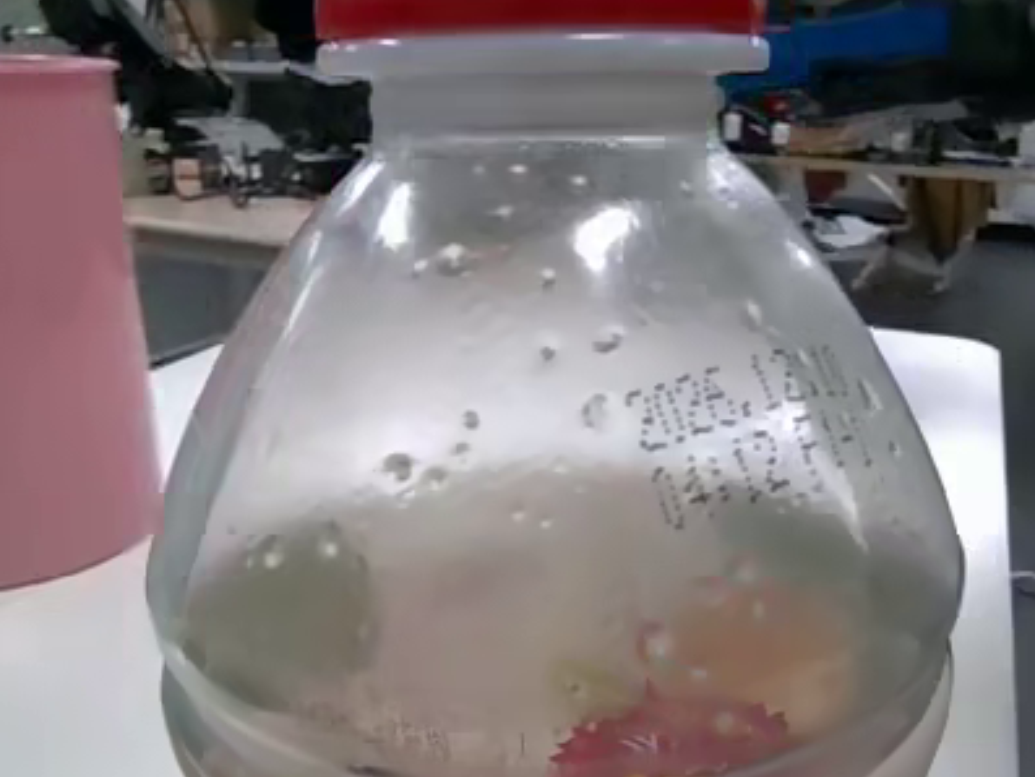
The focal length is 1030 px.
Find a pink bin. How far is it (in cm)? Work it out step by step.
Position in the image: (53, 408)
Edge pixels: (57, 58), (57, 574)
Size in pixels = 574 - 58 = 516 px
Physical size ≈ 22.6 cm
Distance from the camera = focal length * physical size / size in pixels = 1030 * 22.6 / 516 = 45.1 cm
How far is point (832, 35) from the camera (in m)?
0.511
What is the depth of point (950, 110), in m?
0.565
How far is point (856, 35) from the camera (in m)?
0.507
